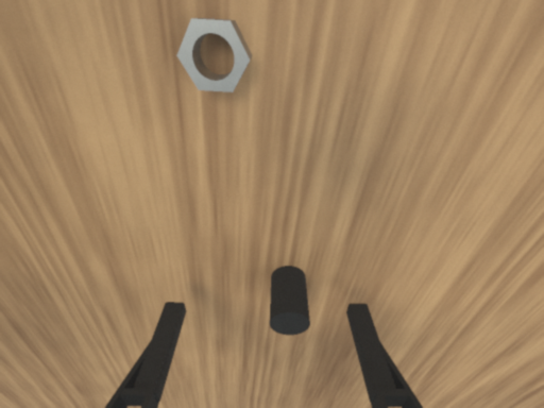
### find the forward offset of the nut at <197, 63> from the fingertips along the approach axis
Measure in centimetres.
0.8 cm more.

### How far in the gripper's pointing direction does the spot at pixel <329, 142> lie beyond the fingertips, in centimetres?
1.3 cm.

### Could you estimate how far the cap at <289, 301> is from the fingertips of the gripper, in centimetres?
Something like 1.4 cm.

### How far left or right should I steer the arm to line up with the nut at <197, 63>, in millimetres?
18 mm left to line up with the nut at <197, 63>.

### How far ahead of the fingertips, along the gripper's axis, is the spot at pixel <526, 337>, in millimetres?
13 mm from the fingertips.

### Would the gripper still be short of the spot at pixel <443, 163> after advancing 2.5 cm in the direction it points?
No.

